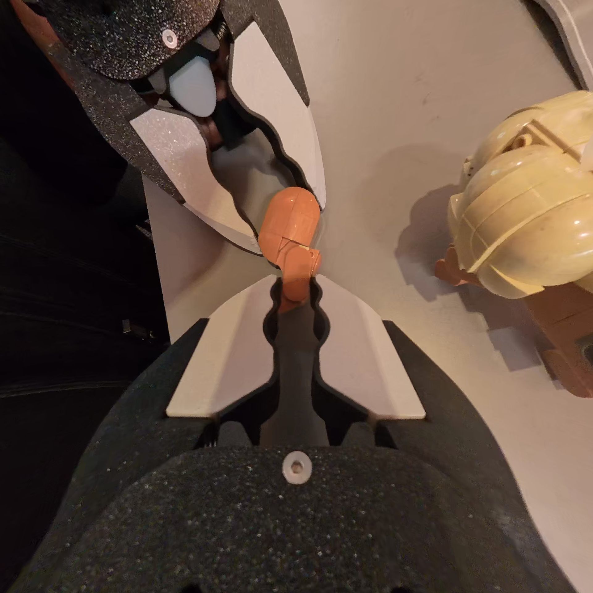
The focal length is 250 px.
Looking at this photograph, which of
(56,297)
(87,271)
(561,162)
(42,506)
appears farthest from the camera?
(87,271)

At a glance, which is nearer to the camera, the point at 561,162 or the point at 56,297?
the point at 561,162

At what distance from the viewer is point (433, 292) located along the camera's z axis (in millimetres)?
151

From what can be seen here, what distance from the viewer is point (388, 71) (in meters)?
0.183

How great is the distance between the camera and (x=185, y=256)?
0.624 feet

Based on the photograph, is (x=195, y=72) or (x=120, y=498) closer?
(x=120, y=498)

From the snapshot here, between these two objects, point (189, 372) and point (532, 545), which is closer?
point (532, 545)

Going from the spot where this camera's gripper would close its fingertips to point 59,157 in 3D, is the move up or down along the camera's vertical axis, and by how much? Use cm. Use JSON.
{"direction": "up", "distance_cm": 9.9}

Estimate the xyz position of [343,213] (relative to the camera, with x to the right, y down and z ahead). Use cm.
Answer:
(3.2, -5.7, 17.1)

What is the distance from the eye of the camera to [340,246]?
0.168 meters

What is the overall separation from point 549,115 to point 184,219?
8.09 inches

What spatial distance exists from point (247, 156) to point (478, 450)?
21.6 centimetres

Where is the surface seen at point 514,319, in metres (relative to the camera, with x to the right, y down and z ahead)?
(0.123, 0.013, 0.140)

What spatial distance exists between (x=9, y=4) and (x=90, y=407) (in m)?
0.232

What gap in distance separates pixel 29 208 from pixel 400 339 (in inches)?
8.63

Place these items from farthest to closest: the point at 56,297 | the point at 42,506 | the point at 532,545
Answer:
the point at 56,297 > the point at 42,506 > the point at 532,545

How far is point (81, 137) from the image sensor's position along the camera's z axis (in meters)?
0.201

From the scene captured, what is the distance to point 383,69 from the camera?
18.4 cm

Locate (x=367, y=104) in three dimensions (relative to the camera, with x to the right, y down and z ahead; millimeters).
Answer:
(52, -140, 182)

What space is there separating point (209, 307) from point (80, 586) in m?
0.150

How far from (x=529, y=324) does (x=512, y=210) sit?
0.328 ft

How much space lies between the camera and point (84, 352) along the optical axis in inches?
5.68

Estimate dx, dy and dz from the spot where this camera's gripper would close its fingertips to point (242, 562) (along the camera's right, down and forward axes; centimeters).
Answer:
(-0.8, 5.1, -10.5)

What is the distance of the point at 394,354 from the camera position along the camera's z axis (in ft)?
0.266

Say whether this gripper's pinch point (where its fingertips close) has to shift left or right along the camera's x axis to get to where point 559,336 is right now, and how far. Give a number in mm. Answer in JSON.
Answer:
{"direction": "right", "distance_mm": 108}

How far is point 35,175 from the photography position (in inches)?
6.63

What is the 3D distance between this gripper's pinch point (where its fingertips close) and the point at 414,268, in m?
0.076
